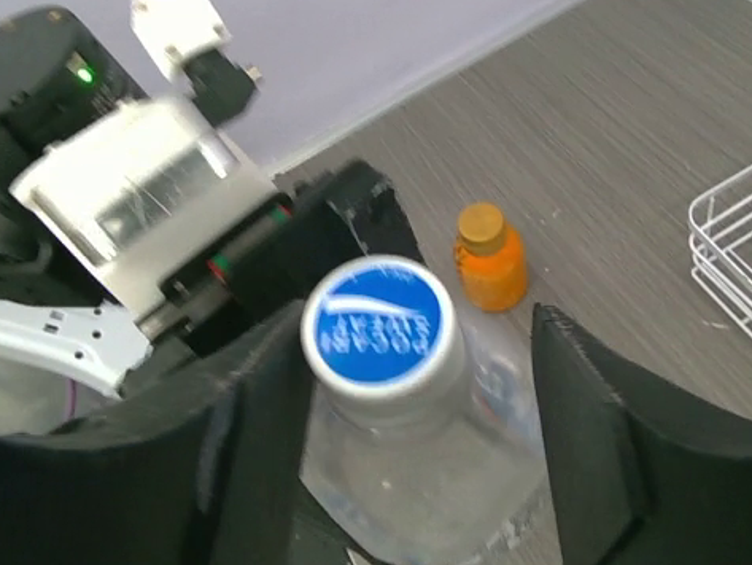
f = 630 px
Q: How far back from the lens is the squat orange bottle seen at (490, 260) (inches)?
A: Around 21 inches.
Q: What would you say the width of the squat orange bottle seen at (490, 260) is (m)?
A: Somewhere near 0.06 meters.
